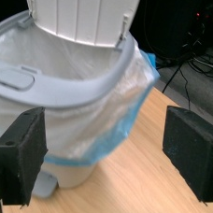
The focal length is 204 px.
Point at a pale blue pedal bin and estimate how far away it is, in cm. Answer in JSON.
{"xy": [54, 87], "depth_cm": 19.8}
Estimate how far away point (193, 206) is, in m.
0.372
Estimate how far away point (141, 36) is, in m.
1.768
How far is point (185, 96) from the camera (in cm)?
156.5
